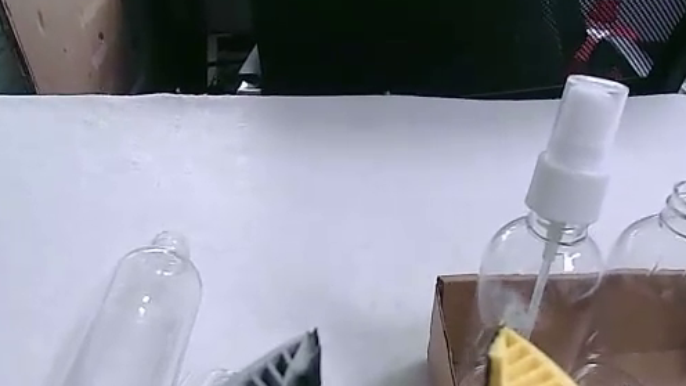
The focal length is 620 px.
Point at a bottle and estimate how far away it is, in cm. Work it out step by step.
Pixel: (540, 264)
Opposite edges: (492, 240), (602, 264)
Apparent size = √((602 - 492)² + (264 - 240)²) = 113 px
Actual size ≈ 3.7 cm
Distance from the camera = focal length × actual size / apparent size = 620 × 3.7 / 113 = 20.3 cm
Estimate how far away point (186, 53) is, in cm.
175.2
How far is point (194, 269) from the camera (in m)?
0.326
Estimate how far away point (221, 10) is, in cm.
180.8
